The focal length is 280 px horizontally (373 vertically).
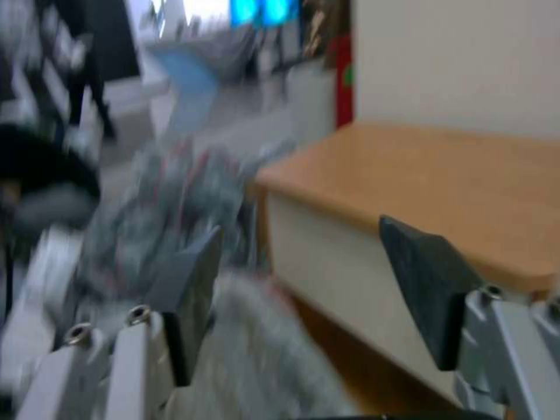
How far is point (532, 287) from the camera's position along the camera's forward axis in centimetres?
25.1

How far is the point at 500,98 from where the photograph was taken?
1.729 feet

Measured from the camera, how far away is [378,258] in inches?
15.09

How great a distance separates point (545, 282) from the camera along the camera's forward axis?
0.808ft

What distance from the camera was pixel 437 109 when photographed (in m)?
0.61
